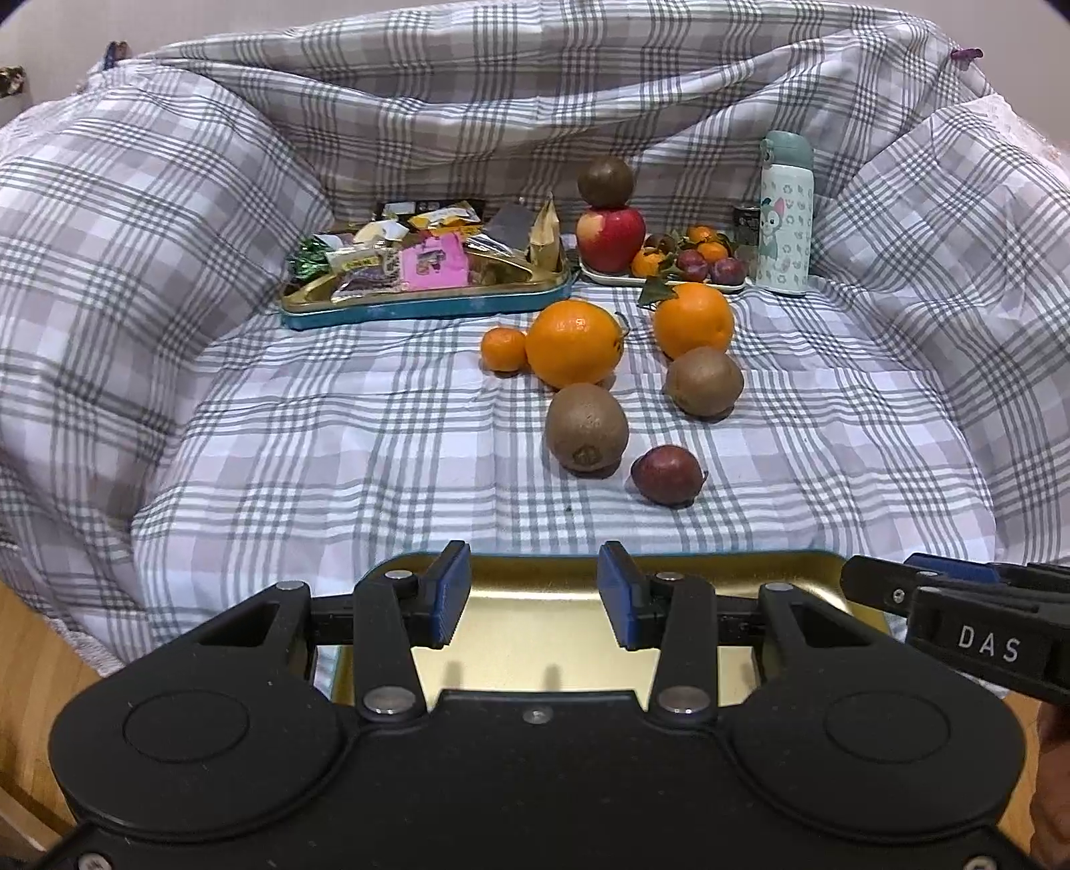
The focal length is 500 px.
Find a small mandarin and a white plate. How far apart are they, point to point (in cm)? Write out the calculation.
Small mandarin: at (502, 349), depth ≈ 38.4 cm
White plate: at (611, 279), depth ≈ 50.3 cm
Difference in the image plane ≈ 14.3 cm
Depth difference = 50.3 - 38.4 = 11.9 cm
Straight-line distance = sqrt(difference in the image plane^2 + depth difference^2) = sqrt(14.3^2 + 11.9^2) = 18.6 cm
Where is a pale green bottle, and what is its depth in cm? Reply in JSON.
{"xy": [783, 213], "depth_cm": 47.0}
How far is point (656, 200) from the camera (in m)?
0.566
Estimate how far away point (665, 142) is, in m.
0.499
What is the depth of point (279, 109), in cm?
44.5
